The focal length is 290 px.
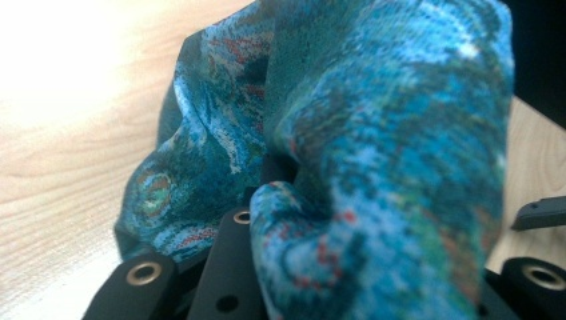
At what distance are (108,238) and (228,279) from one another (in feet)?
0.29

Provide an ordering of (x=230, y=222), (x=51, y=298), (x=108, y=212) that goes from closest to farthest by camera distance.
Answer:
(x=230, y=222)
(x=51, y=298)
(x=108, y=212)

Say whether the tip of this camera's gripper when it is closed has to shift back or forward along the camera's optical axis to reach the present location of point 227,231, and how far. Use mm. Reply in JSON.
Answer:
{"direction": "back", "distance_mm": 34}

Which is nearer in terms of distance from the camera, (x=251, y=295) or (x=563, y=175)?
(x=251, y=295)

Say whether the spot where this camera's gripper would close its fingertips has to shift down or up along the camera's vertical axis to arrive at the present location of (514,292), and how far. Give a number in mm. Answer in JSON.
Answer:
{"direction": "down", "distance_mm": 22}

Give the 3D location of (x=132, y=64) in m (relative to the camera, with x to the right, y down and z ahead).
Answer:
(-0.096, -0.061, 0.184)

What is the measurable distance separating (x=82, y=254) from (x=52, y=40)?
14.0 cm

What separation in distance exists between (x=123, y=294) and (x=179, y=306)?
0.042 ft

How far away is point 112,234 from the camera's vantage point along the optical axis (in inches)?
4.88

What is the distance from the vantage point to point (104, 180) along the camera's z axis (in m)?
0.14

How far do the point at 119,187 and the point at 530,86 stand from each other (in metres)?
0.40

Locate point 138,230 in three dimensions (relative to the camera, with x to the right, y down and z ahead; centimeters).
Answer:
(-6.0, 2.9, 12.0)

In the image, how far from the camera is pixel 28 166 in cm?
13.2

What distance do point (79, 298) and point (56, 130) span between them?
85 mm

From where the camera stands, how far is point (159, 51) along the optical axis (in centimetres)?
19.7

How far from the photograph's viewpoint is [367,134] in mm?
55

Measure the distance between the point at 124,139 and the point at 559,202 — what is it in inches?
10.01

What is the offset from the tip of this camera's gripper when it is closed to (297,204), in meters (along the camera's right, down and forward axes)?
(-0.006, 0.003, -0.045)

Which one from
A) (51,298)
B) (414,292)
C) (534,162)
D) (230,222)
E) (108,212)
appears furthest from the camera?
(534,162)

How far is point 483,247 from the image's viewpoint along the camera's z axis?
0.05 m

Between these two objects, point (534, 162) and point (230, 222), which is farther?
point (534, 162)

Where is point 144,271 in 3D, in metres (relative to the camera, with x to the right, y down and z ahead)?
(-0.033, 0.026, 0.068)

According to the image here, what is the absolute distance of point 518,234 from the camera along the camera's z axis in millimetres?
194

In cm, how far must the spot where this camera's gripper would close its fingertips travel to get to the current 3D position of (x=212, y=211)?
4.8

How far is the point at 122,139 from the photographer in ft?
0.50

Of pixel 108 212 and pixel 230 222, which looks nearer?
pixel 230 222

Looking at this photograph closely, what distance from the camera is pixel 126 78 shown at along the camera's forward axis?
0.18 m
